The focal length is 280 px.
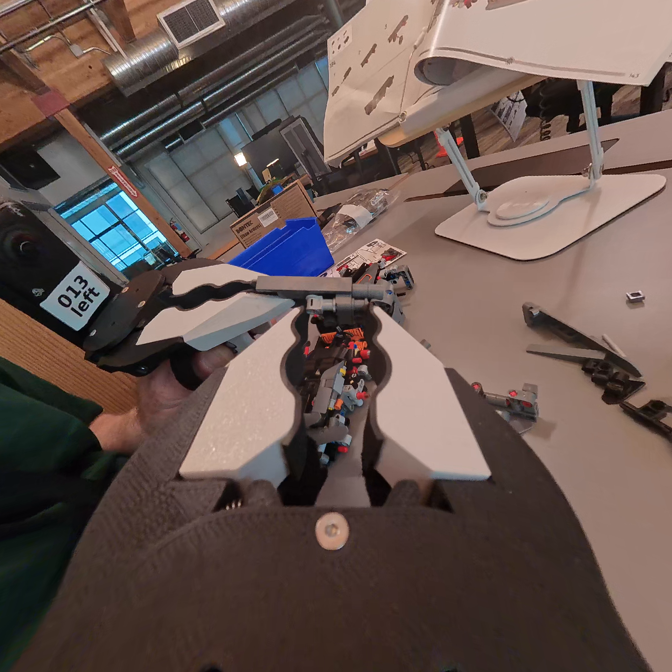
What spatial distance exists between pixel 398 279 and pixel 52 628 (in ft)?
1.414

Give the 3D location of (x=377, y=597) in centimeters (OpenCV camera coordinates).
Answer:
(0.6, 3.9, 4.2)

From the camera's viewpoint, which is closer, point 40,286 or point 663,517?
point 663,517

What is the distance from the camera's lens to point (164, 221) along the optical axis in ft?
14.235

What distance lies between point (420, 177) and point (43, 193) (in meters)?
6.525

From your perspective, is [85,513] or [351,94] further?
[351,94]

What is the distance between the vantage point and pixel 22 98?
3.438 meters

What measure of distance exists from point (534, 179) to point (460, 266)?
0.219 metres

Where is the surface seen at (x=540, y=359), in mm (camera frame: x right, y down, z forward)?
(162, 18, 223)

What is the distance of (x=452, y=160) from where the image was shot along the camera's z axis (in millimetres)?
394

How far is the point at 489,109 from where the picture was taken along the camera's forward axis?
6.935 ft

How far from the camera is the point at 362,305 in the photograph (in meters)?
0.138

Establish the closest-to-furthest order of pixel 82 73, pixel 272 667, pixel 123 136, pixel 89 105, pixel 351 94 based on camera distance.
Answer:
1. pixel 272 667
2. pixel 351 94
3. pixel 82 73
4. pixel 89 105
5. pixel 123 136

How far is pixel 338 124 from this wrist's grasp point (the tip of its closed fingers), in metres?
0.468

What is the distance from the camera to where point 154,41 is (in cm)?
336.6

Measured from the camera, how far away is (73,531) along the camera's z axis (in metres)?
0.179

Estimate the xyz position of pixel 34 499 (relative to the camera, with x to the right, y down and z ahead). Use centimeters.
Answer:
(-19.3, 10.4, 18.0)

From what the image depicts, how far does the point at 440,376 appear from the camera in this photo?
90 millimetres

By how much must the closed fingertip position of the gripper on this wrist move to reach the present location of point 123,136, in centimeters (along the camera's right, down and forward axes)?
(-343.2, -320.2, 439.0)

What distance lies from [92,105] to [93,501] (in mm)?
6070

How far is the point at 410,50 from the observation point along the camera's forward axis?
1.176 ft

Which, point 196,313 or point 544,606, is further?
point 196,313

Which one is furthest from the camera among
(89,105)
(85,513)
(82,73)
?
(89,105)

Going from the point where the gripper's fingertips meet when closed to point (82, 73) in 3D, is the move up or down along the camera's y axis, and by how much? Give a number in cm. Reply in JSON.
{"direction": "up", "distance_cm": 331.8}

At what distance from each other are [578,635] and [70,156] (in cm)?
685.5

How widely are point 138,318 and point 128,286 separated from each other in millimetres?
51

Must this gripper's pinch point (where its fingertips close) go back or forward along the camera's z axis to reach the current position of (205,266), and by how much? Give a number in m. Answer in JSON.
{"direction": "forward", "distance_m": 0.042}
